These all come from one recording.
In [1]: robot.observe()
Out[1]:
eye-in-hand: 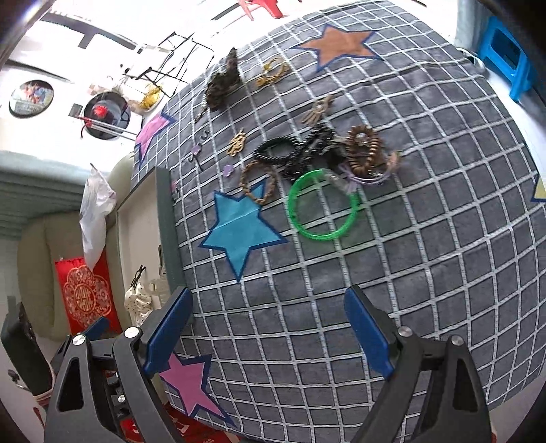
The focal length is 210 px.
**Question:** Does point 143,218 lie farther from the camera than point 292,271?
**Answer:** Yes.

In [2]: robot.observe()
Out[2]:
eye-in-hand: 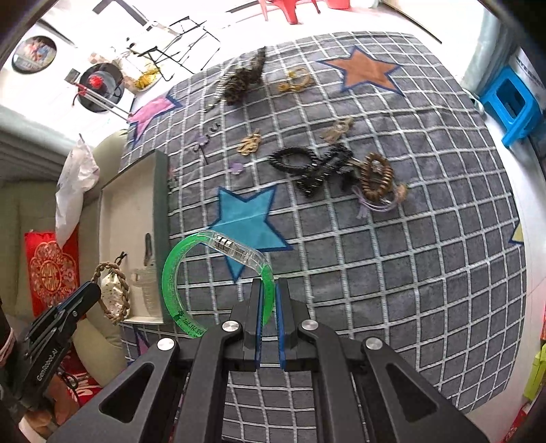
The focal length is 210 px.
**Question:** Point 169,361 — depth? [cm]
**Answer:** Estimated at 5.3 centimetres.

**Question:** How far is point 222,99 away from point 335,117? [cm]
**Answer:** It comes to 21.5 centimetres.

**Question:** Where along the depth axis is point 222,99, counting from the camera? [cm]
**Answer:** I'd say 33.1 centimetres.

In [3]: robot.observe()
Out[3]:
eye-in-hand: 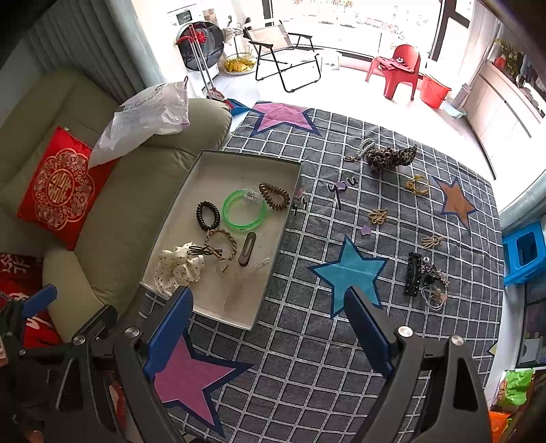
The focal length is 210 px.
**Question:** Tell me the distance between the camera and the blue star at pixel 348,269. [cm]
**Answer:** The blue star at pixel 348,269 sits about 31.8 centimetres away.

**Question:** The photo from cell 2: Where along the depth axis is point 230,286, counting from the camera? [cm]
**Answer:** 26.8 centimetres.

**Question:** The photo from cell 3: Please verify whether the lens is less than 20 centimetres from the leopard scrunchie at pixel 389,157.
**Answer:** No.

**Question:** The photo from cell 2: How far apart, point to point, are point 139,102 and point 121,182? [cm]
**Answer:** ~185.7 centimetres

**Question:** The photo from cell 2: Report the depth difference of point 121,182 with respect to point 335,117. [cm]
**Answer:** Around 11.0 centimetres, I think.

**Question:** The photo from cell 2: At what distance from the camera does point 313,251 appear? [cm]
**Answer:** The depth is 24.2 centimetres.

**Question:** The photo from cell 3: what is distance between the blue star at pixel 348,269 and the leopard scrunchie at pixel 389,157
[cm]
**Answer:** About 23.5 centimetres, straight-line.

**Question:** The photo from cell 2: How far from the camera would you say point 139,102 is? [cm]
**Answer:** Close to 146.8 centimetres.

